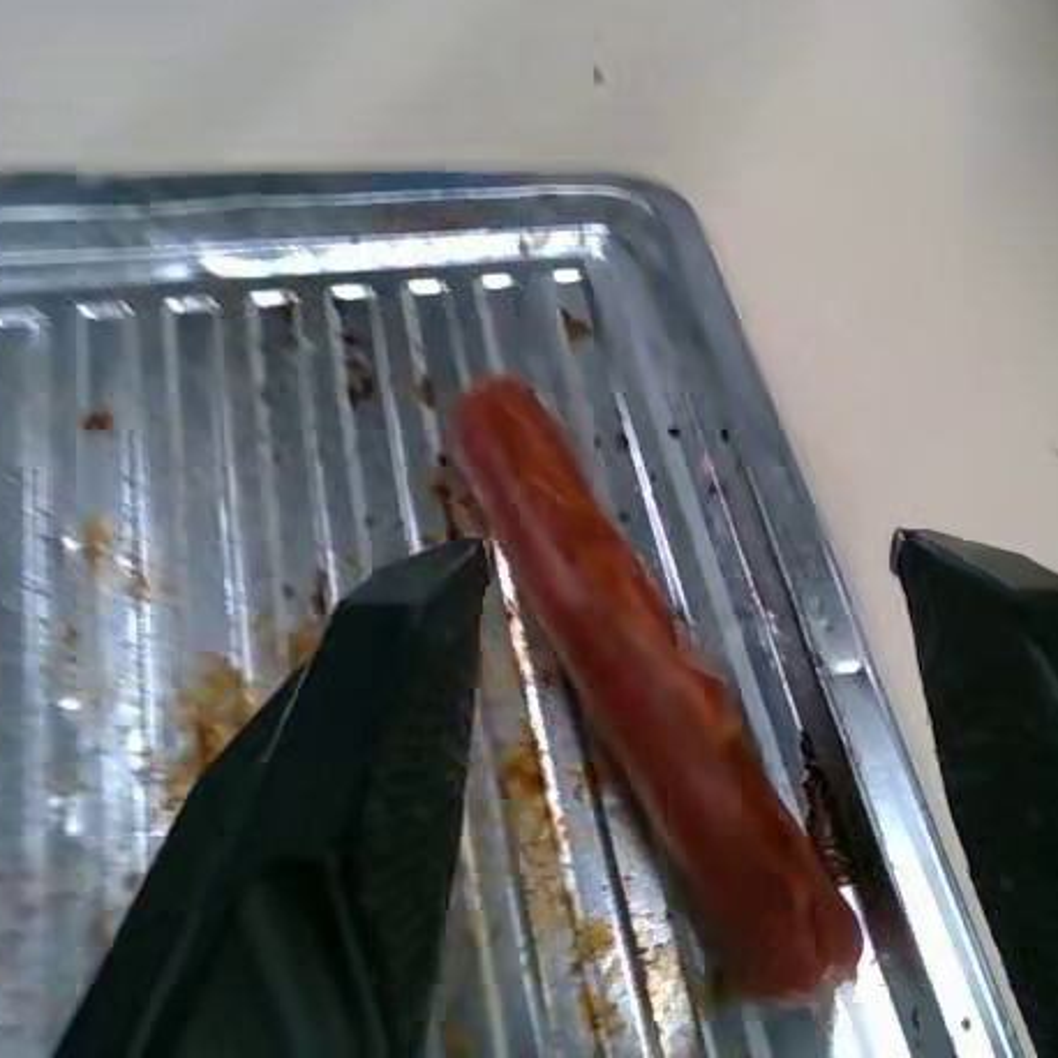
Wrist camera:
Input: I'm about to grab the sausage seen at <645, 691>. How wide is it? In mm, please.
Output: 17 millimetres
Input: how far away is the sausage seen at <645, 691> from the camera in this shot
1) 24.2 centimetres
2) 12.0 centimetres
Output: 2)
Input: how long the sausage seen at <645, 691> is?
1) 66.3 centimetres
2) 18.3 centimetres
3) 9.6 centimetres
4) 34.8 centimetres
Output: 3)
